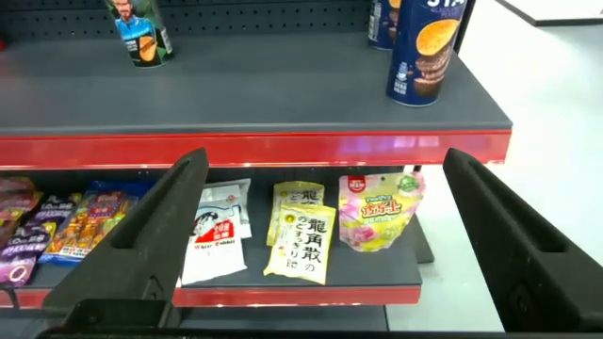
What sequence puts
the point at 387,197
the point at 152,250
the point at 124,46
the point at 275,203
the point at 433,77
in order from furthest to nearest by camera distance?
the point at 275,203, the point at 387,197, the point at 124,46, the point at 433,77, the point at 152,250

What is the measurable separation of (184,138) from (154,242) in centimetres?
29.9

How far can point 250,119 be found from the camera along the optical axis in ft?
1.215

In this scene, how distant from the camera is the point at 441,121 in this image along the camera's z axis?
0.363 metres

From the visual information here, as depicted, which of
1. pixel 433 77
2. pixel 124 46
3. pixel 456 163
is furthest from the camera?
pixel 124 46

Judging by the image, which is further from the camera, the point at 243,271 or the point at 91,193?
the point at 91,193

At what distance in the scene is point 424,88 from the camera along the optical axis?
37.5cm

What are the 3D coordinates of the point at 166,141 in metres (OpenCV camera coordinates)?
(-0.158, -0.033, 0.359)

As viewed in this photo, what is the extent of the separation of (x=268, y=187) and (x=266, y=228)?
0.393 feet

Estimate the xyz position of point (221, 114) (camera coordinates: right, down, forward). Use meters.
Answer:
(-0.099, -0.069, 0.381)

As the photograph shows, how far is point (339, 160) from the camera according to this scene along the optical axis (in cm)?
37.1

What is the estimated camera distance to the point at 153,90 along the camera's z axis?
0.429 meters

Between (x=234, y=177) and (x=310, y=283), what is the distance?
0.347 meters

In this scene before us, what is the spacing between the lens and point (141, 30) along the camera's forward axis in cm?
44.2

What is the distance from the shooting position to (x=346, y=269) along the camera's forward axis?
698 millimetres

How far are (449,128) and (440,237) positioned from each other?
105.3 cm

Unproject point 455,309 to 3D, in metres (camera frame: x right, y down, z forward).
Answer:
(0.526, 0.478, 1.074)

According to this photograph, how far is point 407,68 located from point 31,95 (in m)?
0.501

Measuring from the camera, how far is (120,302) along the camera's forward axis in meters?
0.063

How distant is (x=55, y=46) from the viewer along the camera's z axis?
0.561 m

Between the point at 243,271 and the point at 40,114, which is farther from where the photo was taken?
the point at 243,271

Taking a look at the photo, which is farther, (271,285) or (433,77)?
(271,285)
